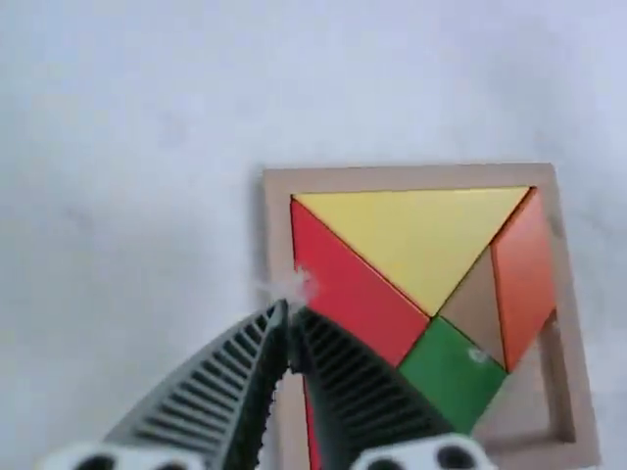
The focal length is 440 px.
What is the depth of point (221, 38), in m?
0.172
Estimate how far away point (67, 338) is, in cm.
14.8
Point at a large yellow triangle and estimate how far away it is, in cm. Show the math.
Pixel: (417, 229)
Edge pixels: (410, 190), (414, 301)
Apparent span = sqrt((414 - 410)^2 + (301 - 190)^2) = 111 px
True span ≈ 4.1 cm
Depth = focal length * true span / apparent span = 440 * 4.1 / 111 = 16.3 cm
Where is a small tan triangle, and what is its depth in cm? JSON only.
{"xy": [480, 303], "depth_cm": 16.2}
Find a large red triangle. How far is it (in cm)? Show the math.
Pixel: (352, 289)
Edge pixels: (294, 245), (410, 348)
Apparent span = sqrt((410 - 294)^2 + (348 - 245)^2) = 155 px
True span ≈ 5.4 cm
Depth = focal length * true span / apparent span = 440 * 5.4 / 155 = 15.3 cm
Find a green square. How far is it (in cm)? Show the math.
Pixel: (450, 366)
Edge pixels: (415, 345), (487, 404)
Apparent span = sqrt((487 - 415)^2 + (404 - 345)^2) = 93 px
True span ≈ 3.3 cm
Depth = focal length * true span / apparent span = 440 * 3.3 / 93 = 15.6 cm
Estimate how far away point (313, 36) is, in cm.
17.8
